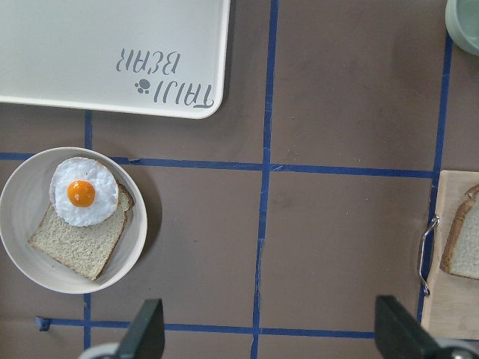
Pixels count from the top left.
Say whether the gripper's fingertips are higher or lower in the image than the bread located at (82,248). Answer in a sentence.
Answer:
In the image, the gripper's fingertips appear lower than the bread located at (82,248).
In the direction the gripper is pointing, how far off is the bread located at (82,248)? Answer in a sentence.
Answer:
Moving straight along its axis, the tool tip reaches the level of the bread located at (82,248) after 30.3 cm.
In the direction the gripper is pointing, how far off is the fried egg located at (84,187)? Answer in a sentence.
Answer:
Moving straight along its axis, the tool tip reaches the level of the fried egg located at (84,187) after 29.1 cm.
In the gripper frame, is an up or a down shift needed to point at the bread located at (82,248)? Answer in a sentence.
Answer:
To aim directly at the bread located at (82,248), the end effector must shift, in its own frame, down.
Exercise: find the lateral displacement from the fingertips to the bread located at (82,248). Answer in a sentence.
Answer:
The horizontal offset in the image from the tool tip to the bread located at (82,248) is 22.6 cm left.
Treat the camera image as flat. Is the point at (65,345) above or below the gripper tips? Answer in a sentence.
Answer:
The point at (65,345) appears below the gripper tips in the camera image.
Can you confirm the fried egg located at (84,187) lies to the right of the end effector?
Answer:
no
